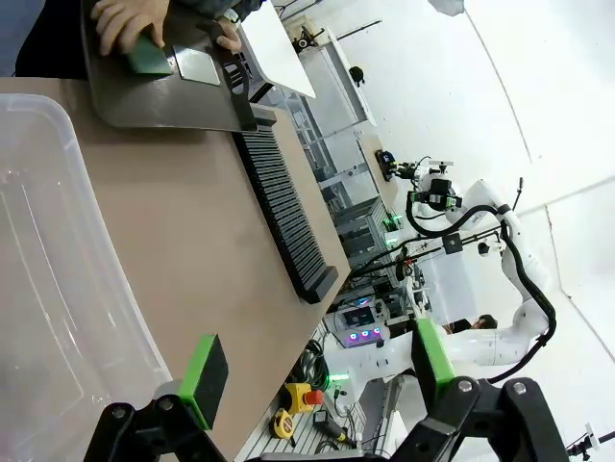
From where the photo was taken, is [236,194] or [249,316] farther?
[236,194]

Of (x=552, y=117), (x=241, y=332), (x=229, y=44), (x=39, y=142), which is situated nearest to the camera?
(x=39, y=142)

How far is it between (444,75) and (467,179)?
1.109m

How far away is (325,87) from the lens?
336.0 centimetres

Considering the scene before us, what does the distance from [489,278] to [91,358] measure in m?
3.844

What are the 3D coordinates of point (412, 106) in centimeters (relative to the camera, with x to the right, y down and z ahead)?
(108.8, -133.7, 331.9)

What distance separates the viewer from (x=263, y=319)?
2.090 feet

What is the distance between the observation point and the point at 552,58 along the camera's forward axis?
269.1 centimetres

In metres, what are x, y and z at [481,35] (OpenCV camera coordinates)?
(1.812, -2.083, 2.874)

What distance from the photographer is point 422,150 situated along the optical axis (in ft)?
11.184

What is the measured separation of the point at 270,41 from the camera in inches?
49.55

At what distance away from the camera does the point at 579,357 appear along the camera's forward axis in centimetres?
214.0

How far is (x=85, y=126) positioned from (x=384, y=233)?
2.795 m

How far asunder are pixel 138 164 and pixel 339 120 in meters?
3.206

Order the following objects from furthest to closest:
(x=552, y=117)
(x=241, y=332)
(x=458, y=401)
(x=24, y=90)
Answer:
1. (x=552, y=117)
2. (x=241, y=332)
3. (x=24, y=90)
4. (x=458, y=401)

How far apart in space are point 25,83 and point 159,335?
0.371 meters

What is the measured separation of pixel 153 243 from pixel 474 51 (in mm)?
3698

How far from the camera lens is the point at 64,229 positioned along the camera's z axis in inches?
11.55

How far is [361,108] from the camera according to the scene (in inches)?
125.14

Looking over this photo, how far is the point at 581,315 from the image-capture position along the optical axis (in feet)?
8.579

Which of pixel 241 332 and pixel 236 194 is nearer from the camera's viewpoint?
pixel 241 332

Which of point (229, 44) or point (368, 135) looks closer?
point (229, 44)

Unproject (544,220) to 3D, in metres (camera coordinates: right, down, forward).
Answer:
(2.576, -0.166, 3.178)
